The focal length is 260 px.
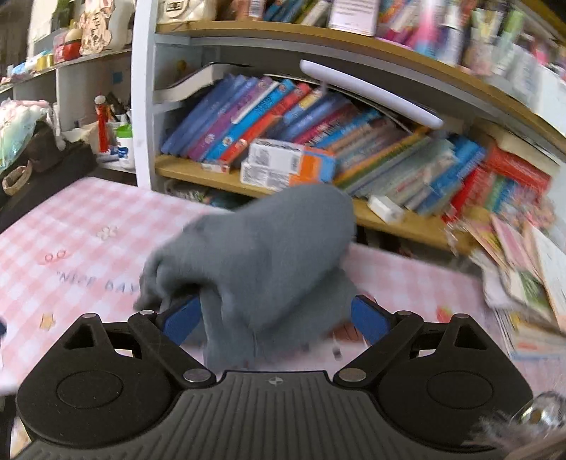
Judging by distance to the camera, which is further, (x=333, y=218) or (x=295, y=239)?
(x=333, y=218)

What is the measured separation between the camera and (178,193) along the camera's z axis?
539 mm

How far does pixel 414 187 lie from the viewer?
44.6 cm

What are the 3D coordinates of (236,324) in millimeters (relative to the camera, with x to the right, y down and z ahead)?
(-31, 71, 202)

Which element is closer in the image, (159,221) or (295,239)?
(295,239)

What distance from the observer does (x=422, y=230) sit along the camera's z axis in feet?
1.416

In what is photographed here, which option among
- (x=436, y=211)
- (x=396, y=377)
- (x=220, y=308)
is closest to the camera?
(x=396, y=377)

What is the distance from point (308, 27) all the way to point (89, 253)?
45.9cm

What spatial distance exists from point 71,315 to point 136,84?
393 millimetres

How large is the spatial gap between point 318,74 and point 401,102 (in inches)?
4.69

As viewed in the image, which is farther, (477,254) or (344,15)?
(477,254)

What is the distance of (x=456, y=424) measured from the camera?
1.30 inches

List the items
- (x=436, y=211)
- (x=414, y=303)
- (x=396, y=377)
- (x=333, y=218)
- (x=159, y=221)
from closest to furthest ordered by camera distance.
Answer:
(x=396, y=377) → (x=333, y=218) → (x=414, y=303) → (x=159, y=221) → (x=436, y=211)

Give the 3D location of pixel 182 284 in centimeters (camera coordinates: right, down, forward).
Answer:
(-7.9, 4.2, 21.3)

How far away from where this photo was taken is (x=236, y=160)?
50.0cm

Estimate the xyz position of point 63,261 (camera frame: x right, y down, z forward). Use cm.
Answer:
(-31.7, 3.9, 29.9)

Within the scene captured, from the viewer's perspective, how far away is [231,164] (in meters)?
0.506

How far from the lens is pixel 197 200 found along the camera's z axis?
0.539 metres

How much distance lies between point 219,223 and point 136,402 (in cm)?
18.6

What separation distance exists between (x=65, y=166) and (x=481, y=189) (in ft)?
3.073

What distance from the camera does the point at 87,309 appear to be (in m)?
0.250

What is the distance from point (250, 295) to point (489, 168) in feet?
1.712

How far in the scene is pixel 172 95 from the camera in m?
0.415
